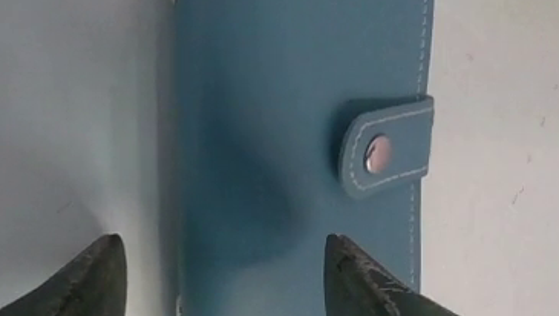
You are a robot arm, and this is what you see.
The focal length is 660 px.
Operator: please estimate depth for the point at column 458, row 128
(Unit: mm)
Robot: Approximately 226 millimetres
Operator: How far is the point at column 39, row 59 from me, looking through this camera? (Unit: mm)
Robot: Approximately 131 millimetres
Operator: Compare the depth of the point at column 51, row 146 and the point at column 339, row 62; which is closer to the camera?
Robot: The point at column 51, row 146
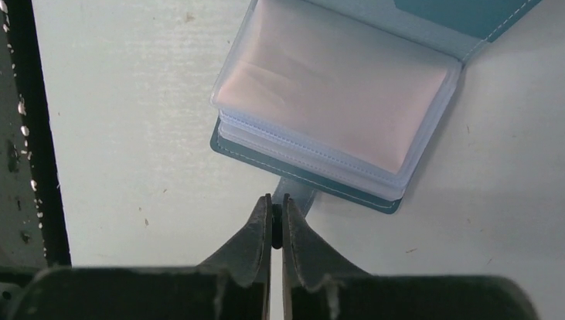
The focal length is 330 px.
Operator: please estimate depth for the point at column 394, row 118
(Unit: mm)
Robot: Approximately 149 millimetres
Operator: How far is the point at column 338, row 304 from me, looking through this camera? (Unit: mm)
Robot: Approximately 32 millimetres
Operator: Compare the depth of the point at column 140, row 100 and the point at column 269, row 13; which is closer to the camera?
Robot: The point at column 269, row 13
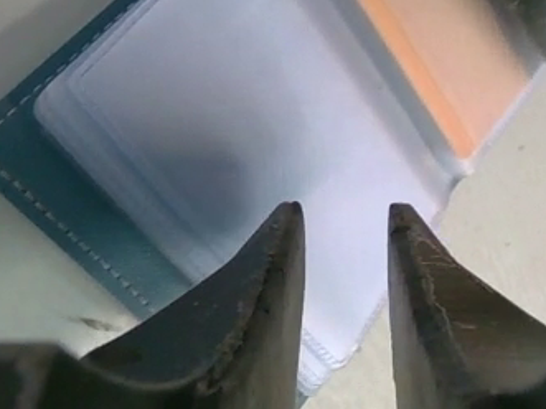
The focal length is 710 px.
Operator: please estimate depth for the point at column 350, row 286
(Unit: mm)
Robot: Approximately 176 millimetres
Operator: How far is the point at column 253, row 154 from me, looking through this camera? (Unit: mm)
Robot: Approximately 149 millimetres
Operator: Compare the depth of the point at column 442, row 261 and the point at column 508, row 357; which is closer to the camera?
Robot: The point at column 508, row 357
